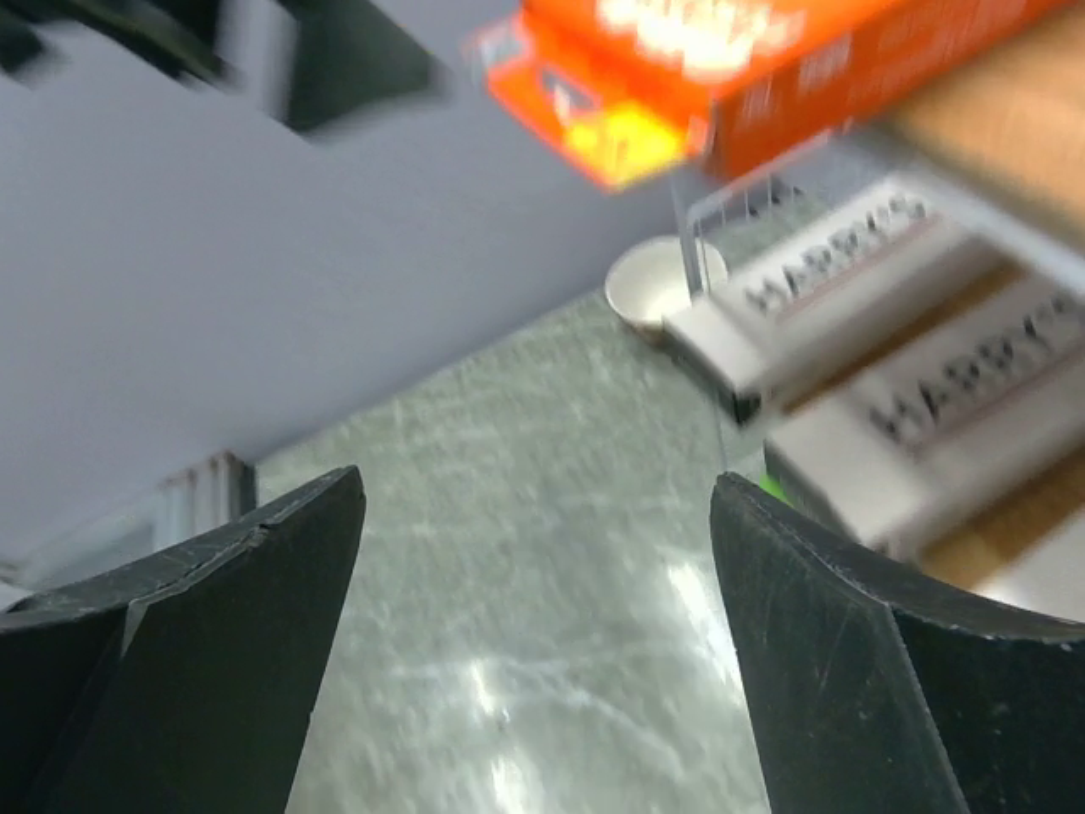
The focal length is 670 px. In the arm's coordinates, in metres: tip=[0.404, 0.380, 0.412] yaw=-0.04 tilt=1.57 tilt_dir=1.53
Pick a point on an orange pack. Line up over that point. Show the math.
Orange pack: pixel (634, 89)
Going straight down, the gripper lands at: (721, 798)
Error right in the image ≈ 0.038 m, ignoring height (the point only appears left of the landing spot because of the viewpoint)
Error up in the image ≈ 0.070 m
Image right, in the arm's axes = (cos(yaw), sin(yaw)) = (cos(-0.04), sin(-0.04)) = (0.999, -0.040)
Image up, in the arm's axes = (-sin(yaw), cos(yaw)) = (0.040, 0.999)
Move = error right × image right + error up × image up = 0.038 × (0.999, -0.040) + 0.070 × (0.040, 0.999) = (0.041, 0.068) m
Target = tip + move = (0.404, 0.380) + (0.041, 0.068) = (0.445, 0.448) m
Length of the move = √(0.041² + 0.068²) = 0.079 m
Lined up already (within 0.02 m)? 0.079 ≥ 0.02, so no
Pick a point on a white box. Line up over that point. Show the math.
White box: pixel (970, 411)
Going straight down, the gripper lands at: (721, 798)
Error right in the image ≈ 0.130 m
Error up in the image ≈ 0.071 m
Image right, in the arm's axes = (cos(yaw), sin(yaw)) = (cos(-0.04), sin(-0.04)) = (0.999, -0.040)
Image up, in the arm's axes = (-sin(yaw), cos(yaw)) = (0.040, 0.999)
Move = error right × image right + error up × image up = 0.130 × (0.999, -0.040) + 0.071 × (0.040, 0.999) = (0.133, 0.066) m
Target = tip + move = (0.404, 0.380) + (0.133, 0.066) = (0.537, 0.446) m
Length of the move = √(0.133² + 0.066²) = 0.148 m
Lined up already (within 0.02 m)? 0.148 ≥ 0.02, so no
